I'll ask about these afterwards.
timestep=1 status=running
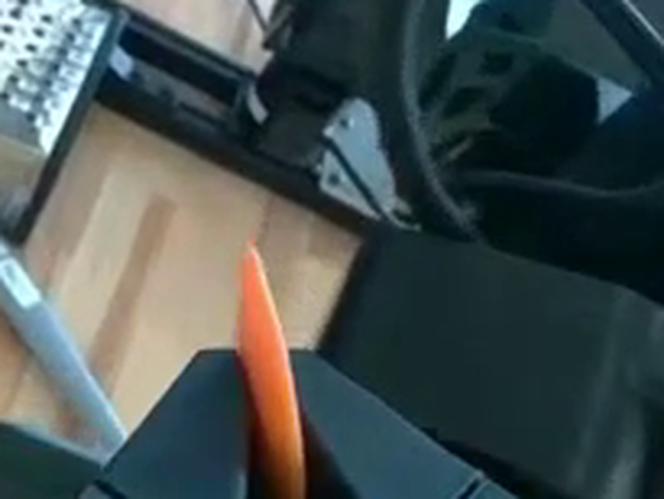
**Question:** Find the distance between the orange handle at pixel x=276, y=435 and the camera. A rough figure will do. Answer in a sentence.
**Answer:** The depth at the orange handle at pixel x=276, y=435 is 9 cm.

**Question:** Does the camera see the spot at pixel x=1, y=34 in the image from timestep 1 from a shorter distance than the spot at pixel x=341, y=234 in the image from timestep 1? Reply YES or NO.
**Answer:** YES

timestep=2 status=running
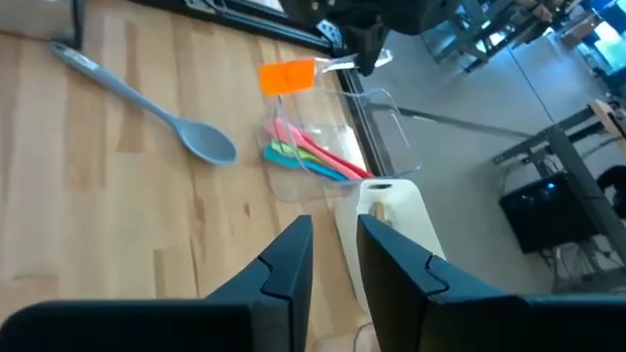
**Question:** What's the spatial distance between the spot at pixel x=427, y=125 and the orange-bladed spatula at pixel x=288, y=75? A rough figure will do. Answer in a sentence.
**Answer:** Measured point to point, the spot at pixel x=427, y=125 and the orange-bladed spatula at pixel x=288, y=75 are 249 cm apart.

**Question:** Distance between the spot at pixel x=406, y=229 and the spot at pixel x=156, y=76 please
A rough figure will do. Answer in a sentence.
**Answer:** Between the spot at pixel x=406, y=229 and the spot at pixel x=156, y=76, the distance is 47 cm.

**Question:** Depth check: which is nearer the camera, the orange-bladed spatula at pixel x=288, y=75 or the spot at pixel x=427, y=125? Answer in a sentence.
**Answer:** When the orange-bladed spatula at pixel x=288, y=75 and the spot at pixel x=427, y=125 are compared by distance to the camera, the closer is the orange-bladed spatula at pixel x=288, y=75.

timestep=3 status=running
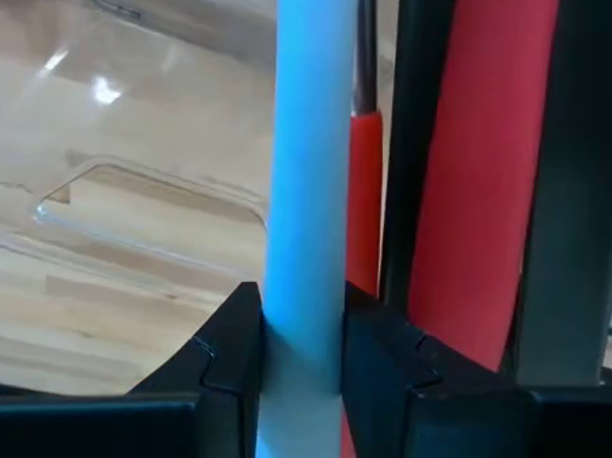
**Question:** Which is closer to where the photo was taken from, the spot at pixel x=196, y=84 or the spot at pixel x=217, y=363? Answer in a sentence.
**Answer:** Of the spot at pixel x=196, y=84 and the spot at pixel x=217, y=363, the camera is closer to the spot at pixel x=217, y=363.

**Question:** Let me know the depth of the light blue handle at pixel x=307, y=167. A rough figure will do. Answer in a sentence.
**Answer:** The estimated depth of the light blue handle at pixel x=307, y=167 from the camera is 8 cm.

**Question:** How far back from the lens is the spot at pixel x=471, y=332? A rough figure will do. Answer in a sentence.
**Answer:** From the viewpoint of this photo, the spot at pixel x=471, y=332 is 11 cm away.

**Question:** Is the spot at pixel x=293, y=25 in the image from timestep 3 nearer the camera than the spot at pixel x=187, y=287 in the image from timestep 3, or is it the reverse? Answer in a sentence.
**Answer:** Weighing the spot at pixel x=293, y=25 in the image from timestep 3 against the spot at pixel x=187, y=287 in the image from timestep 3 for camera distance, the nearer is the spot at pixel x=293, y=25 in the image from timestep 3.

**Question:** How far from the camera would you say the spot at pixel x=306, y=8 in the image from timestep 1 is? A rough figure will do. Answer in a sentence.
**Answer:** From the lens, the spot at pixel x=306, y=8 in the image from timestep 1 is about 59 cm away.

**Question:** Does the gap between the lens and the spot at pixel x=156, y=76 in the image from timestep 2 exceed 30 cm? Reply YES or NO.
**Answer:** YES

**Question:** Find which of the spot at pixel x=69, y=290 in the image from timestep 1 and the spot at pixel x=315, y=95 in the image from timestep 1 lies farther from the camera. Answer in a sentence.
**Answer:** Of the spot at pixel x=69, y=290 in the image from timestep 1 and the spot at pixel x=315, y=95 in the image from timestep 1, the more remote from the camera is the spot at pixel x=315, y=95 in the image from timestep 1.

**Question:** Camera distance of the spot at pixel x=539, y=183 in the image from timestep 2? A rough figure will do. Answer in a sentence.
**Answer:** The spot at pixel x=539, y=183 in the image from timestep 2 is at a depth of 250 cm.

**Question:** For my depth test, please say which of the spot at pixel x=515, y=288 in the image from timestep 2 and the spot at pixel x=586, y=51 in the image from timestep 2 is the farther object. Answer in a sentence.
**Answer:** Of the spot at pixel x=515, y=288 in the image from timestep 2 and the spot at pixel x=586, y=51 in the image from timestep 2, the one sitting further away is the spot at pixel x=586, y=51 in the image from timestep 2.

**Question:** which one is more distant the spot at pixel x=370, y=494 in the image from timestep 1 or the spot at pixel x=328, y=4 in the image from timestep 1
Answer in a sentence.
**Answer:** Out of the spot at pixel x=370, y=494 in the image from timestep 1 and the spot at pixel x=328, y=4 in the image from timestep 1, the one further from the camera is the spot at pixel x=328, y=4 in the image from timestep 1.

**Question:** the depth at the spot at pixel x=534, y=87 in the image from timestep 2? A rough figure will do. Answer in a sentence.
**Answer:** From where the picture was taken, the spot at pixel x=534, y=87 in the image from timestep 2 is about 430 cm away.

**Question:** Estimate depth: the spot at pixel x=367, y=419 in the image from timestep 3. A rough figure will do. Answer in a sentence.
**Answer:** Seen from the camera, the spot at pixel x=367, y=419 in the image from timestep 3 lies at a depth of 8 cm.

